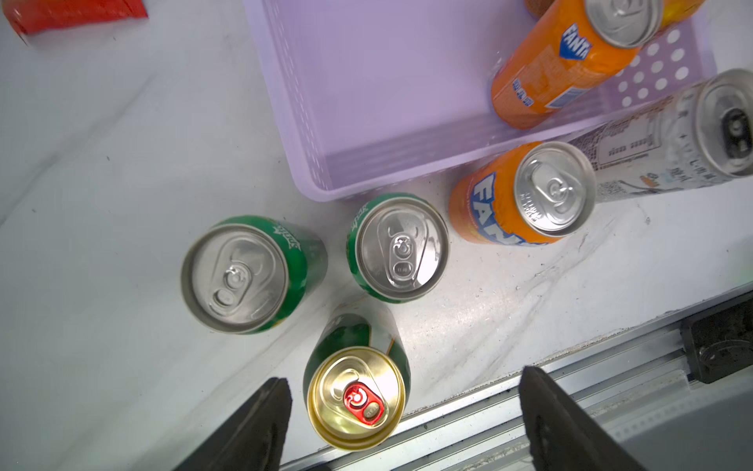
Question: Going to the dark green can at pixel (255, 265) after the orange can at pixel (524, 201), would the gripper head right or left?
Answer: left

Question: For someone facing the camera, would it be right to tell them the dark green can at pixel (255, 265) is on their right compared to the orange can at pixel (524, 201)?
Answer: yes

